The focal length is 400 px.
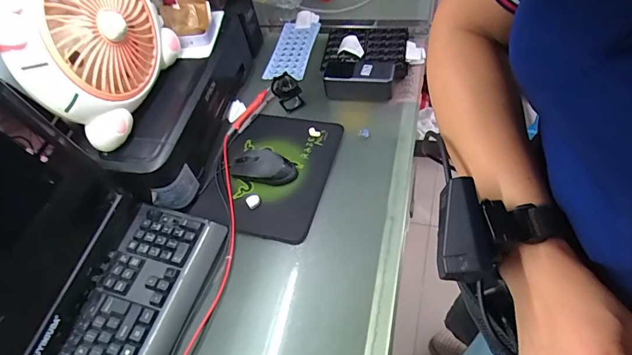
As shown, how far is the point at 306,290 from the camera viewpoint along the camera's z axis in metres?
0.547

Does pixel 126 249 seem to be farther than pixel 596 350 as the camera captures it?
Yes

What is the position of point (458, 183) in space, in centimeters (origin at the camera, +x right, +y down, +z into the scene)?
(10.2, 0.4, 28.4)

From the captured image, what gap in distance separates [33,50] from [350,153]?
0.460 m

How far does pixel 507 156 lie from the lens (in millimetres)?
297

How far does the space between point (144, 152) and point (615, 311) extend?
1.840 ft

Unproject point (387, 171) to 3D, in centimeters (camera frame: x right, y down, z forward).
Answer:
(12.0, -0.9, 66.8)

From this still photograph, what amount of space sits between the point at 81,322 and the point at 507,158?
551mm

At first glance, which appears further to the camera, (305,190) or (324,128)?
(324,128)

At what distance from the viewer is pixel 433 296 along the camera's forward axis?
4.206 feet

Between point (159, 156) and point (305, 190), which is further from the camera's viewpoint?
point (305, 190)

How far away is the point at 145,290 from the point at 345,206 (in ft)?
1.037

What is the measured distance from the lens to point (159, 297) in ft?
1.794

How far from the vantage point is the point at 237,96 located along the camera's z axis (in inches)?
31.35

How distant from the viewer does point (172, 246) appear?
586 mm

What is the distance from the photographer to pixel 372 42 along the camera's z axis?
0.836 metres

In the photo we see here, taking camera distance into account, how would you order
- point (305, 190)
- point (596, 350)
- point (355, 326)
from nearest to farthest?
1. point (596, 350)
2. point (355, 326)
3. point (305, 190)

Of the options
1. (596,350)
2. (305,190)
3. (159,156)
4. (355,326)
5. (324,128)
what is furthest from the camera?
(324,128)

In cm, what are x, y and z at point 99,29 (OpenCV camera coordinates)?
(-28.0, -19.2, 51.4)

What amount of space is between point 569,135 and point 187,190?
0.531 metres

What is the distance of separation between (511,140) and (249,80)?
642 mm

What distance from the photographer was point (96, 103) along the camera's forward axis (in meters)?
0.533

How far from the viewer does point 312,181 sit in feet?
2.163
